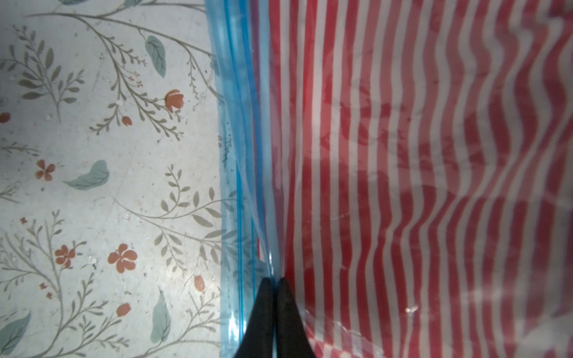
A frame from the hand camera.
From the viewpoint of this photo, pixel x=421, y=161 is 9.3 cm away.
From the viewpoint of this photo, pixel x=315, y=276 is 11.4 cm away.
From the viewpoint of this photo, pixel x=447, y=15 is 8.8 cm away.
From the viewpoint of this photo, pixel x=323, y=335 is 11.7 cm away.
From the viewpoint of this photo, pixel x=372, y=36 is 9.2 cm away.
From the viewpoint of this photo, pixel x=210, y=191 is 12.1 cm away.
